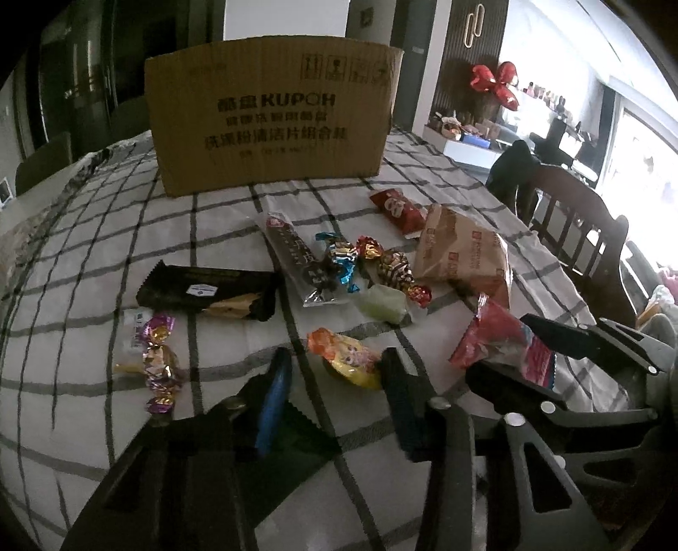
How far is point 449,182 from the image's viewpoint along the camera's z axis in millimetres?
290

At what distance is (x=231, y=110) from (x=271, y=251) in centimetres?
13.2

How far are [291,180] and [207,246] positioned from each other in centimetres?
11.8

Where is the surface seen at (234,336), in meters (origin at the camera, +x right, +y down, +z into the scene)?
(-0.055, 0.026, 0.132)

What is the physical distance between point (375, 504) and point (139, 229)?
265 millimetres

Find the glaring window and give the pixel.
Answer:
[644, 140]

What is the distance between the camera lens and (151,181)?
247 millimetres

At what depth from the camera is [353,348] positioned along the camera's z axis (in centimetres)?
11.3

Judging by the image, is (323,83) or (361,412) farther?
(323,83)

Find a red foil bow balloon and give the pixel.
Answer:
[495, 83]

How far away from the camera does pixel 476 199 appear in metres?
0.27

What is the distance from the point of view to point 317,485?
0.09 m

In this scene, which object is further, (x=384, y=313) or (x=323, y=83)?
(x=323, y=83)

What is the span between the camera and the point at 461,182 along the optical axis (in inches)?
11.66

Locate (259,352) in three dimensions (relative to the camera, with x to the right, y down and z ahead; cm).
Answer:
(-3.9, 3.3, 12.8)

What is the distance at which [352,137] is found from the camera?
0.22m

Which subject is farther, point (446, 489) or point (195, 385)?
point (195, 385)

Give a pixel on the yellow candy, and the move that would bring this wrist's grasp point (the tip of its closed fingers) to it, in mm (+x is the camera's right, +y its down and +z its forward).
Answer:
(345, 360), offset (4, -4, -24)

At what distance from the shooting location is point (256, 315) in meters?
0.13

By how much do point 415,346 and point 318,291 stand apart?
0.204 ft
